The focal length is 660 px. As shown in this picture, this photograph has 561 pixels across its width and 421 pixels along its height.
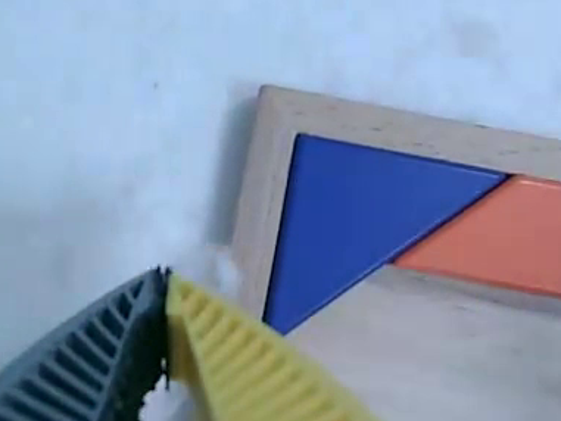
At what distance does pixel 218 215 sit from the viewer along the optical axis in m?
0.154

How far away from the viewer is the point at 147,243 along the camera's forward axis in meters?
0.151

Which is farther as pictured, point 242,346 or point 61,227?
point 61,227

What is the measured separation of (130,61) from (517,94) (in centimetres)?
9.3

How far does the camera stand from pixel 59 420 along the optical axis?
0.284 feet

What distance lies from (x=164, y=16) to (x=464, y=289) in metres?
0.094

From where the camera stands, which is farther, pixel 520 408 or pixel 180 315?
pixel 520 408

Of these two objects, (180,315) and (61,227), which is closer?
(180,315)

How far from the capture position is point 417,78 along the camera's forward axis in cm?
16.3

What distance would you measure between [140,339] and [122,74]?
0.071 meters

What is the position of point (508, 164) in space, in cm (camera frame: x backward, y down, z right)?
(-15.5, -1.0, 5.0)

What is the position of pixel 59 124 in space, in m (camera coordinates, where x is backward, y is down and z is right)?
(-0.150, -0.020, -0.051)

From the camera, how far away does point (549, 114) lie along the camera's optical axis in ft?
0.546

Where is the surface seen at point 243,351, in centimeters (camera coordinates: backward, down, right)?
(-10.3, 2.2, -0.6)

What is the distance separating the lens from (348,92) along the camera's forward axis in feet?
0.525

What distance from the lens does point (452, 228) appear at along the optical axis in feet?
0.496

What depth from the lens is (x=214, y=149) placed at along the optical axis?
155 mm

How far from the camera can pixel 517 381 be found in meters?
0.159

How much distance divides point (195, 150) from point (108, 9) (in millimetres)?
40

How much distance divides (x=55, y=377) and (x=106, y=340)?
1.1cm

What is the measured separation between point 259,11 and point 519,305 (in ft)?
0.298
